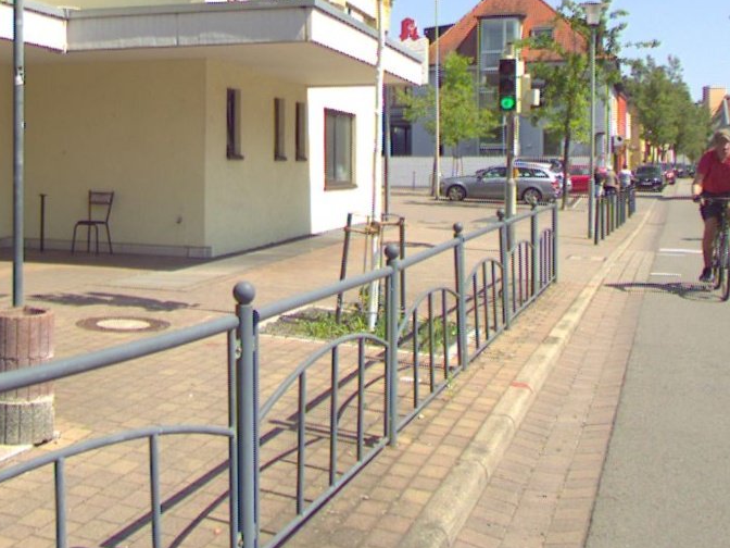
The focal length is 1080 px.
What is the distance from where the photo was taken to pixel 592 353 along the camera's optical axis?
30.1ft

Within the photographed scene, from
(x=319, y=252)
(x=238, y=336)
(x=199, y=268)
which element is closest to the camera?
(x=238, y=336)

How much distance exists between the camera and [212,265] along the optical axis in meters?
13.4

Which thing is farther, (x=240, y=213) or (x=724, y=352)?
(x=240, y=213)

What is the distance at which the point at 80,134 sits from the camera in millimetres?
14963

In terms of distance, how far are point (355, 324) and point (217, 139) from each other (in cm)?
691

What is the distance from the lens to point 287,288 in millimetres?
11455

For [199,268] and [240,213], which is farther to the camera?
[240,213]

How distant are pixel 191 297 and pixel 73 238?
17.7ft

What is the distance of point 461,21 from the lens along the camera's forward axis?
67522 millimetres

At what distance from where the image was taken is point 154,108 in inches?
578

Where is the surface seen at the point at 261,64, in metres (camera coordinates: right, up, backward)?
(-1.56, 3.01, -16.03)

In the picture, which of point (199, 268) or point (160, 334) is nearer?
point (160, 334)

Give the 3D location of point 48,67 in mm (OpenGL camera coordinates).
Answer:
(-4579, 2863, -15010)

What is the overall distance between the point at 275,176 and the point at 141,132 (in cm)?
339

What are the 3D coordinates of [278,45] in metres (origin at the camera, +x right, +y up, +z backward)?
(-1.07, 2.72, -13.26)

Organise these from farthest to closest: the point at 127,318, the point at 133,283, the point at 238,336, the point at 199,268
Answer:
the point at 199,268 → the point at 133,283 → the point at 127,318 → the point at 238,336

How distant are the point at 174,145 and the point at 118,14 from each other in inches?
102

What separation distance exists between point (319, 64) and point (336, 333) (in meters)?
8.27

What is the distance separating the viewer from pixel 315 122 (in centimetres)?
2016

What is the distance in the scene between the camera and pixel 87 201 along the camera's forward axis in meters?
15.1

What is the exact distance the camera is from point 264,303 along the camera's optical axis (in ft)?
33.2

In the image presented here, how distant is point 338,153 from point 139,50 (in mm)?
9177
